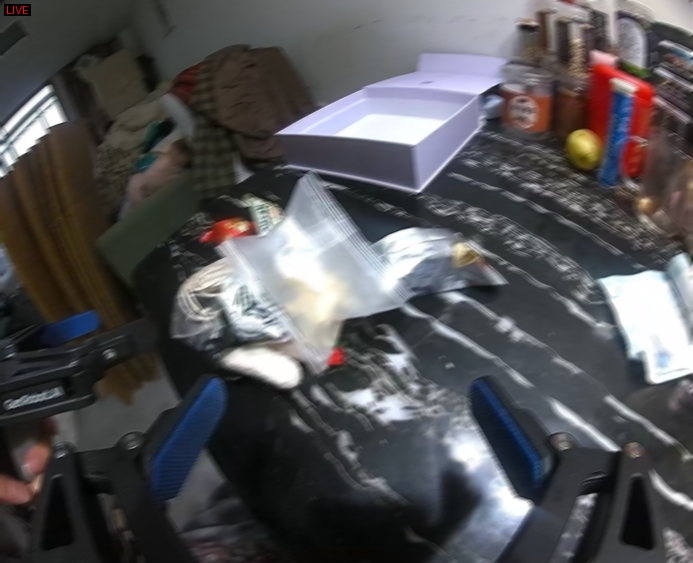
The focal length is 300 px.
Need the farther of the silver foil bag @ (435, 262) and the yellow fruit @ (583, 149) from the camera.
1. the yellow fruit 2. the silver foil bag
1. the yellow fruit
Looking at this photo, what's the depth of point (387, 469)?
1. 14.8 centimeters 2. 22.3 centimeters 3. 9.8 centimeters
1. 14.8 centimeters
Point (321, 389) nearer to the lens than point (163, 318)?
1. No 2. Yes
2. Yes
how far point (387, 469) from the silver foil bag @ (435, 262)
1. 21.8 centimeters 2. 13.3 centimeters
2. 13.3 centimeters
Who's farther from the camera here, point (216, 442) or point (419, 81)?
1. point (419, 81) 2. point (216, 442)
1. point (419, 81)
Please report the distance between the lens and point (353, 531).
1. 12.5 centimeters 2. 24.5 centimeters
1. 12.5 centimeters
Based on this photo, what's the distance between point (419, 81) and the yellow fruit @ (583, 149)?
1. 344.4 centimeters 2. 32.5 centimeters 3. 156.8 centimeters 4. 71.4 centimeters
2. 32.5 centimeters
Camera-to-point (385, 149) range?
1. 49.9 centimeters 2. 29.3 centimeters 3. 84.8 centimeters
2. 29.3 centimeters
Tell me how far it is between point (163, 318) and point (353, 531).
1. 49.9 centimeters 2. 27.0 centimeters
2. 27.0 centimeters
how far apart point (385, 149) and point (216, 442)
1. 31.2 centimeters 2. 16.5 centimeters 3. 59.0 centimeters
1. 31.2 centimeters
